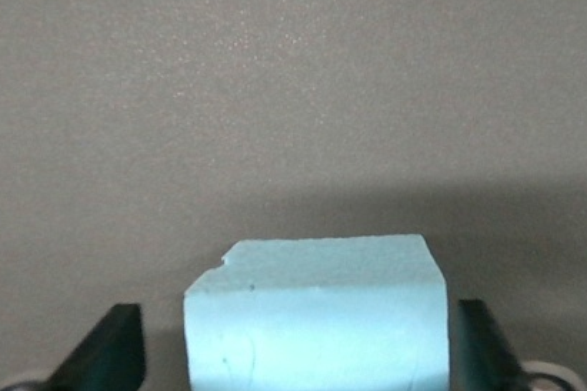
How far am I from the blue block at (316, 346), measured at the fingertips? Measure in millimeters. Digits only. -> 52
